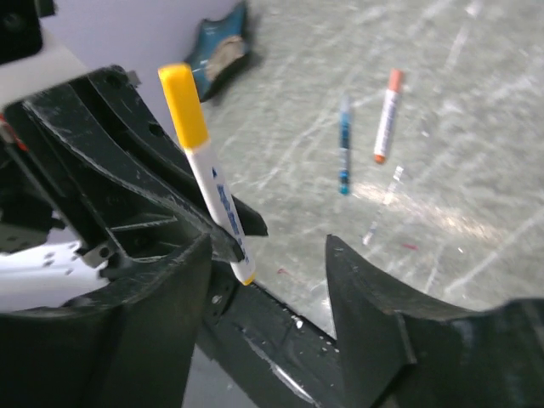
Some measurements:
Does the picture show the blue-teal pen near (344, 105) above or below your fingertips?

The blue-teal pen near (344, 105) appears above the fingertips in the picture.

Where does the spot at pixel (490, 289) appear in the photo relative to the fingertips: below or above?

In the photo, the spot at pixel (490, 289) is below the fingertips.

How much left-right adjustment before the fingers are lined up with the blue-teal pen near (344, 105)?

9.5 centimetres to the right to line up with the blue-teal pen near (344, 105).

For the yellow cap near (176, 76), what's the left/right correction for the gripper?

3.2 centimetres to the left.

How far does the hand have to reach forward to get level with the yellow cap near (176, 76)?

3.1 centimetres in the pointing direction.

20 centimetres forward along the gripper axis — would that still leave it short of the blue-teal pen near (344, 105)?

Yes.

